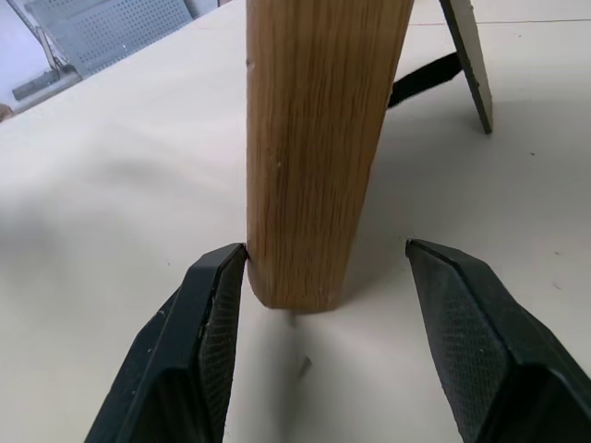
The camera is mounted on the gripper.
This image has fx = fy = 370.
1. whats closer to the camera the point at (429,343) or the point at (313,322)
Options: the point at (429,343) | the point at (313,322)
the point at (429,343)
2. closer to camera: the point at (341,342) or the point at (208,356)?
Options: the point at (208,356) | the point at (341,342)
the point at (208,356)
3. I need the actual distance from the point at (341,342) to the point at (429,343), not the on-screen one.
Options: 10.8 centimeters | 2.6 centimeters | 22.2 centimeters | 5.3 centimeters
2.6 centimeters
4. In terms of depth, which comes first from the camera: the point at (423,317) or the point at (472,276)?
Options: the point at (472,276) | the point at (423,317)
the point at (472,276)
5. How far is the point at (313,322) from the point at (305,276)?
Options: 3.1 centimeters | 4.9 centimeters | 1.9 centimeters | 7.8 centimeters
1.9 centimeters
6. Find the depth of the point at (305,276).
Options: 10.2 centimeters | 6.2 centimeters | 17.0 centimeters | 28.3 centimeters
10.2 centimeters
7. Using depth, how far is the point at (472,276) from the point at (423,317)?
2.4 centimeters
